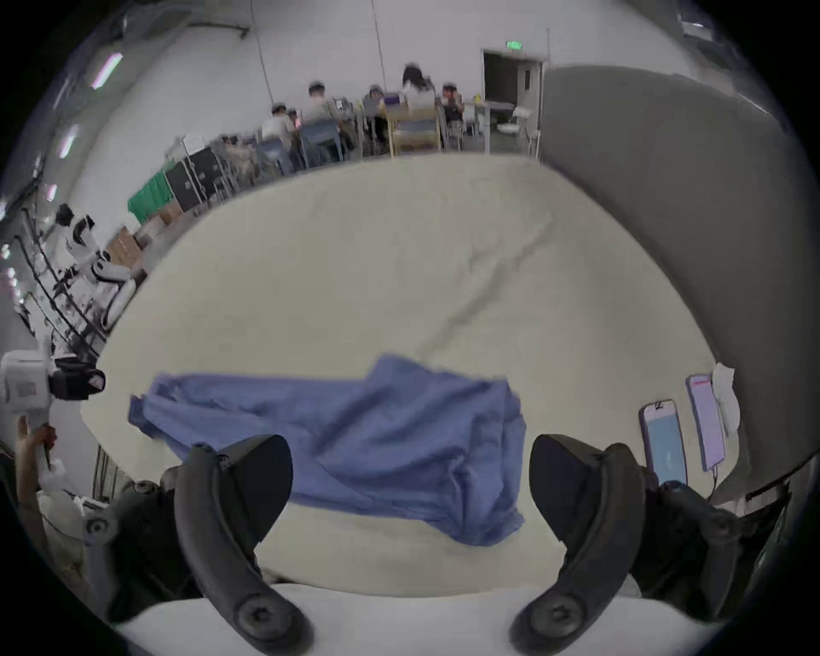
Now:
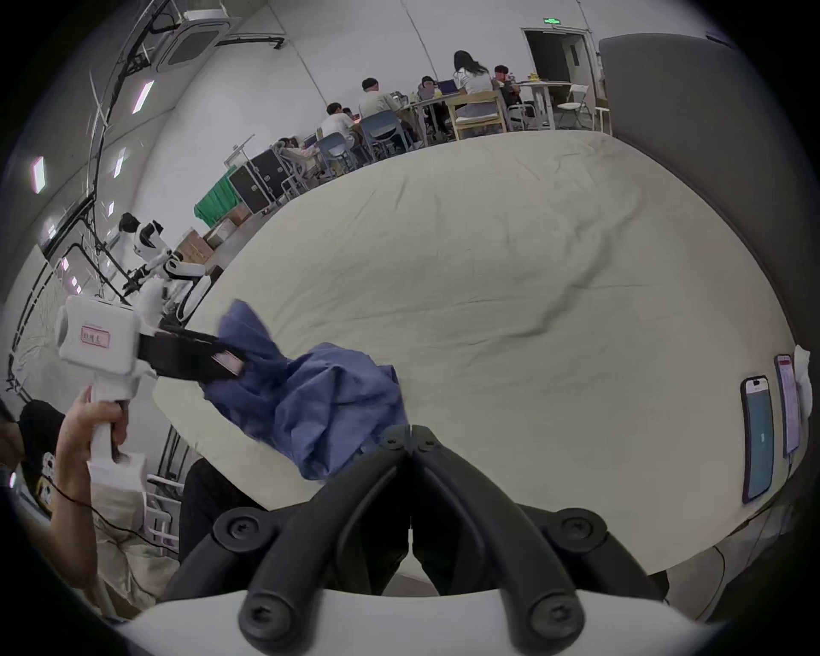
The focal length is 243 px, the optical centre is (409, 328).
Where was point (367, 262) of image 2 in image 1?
[271, 285]
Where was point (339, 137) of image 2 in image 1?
[277, 141]
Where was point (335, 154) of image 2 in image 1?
[271, 158]
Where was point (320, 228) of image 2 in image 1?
[236, 243]
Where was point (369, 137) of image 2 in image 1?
[306, 143]
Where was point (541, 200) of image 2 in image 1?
[444, 228]
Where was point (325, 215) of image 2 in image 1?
[244, 229]
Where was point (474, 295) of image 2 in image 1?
[359, 326]
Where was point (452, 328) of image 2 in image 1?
[335, 358]
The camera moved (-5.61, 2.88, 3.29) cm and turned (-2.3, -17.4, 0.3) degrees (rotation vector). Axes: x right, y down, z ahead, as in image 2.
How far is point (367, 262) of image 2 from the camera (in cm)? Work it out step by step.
Match in image 1: (271, 285)
Lens distortion: too large to triangulate
Estimated depth ≈ 49.0 cm
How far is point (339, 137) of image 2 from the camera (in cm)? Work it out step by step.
Match in image 1: (277, 141)
Lens distortion: too large to triangulate
Estimated depth ≈ 250.2 cm
